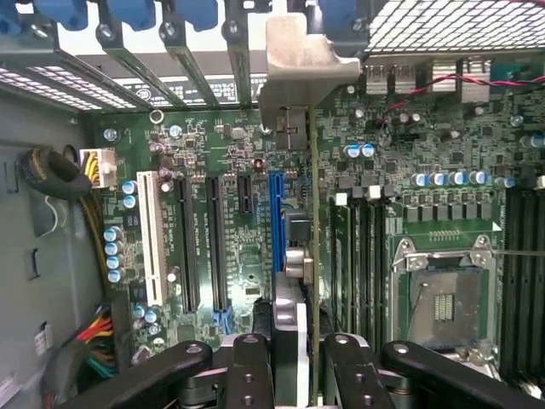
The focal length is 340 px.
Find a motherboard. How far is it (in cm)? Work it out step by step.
Pixel: (415, 176)
Endpoints: (105, 221), (505, 216)
Span in pixels = √((505 - 105)² + (221 - 216)²) = 400 px
Physical span ≈ 27.4 cm
Depth = focal length · physical span / span in pixels = 340 · 27.4 / 400 = 23.3 cm
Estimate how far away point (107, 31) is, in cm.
10.6
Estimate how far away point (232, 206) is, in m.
0.223
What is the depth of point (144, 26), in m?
0.103
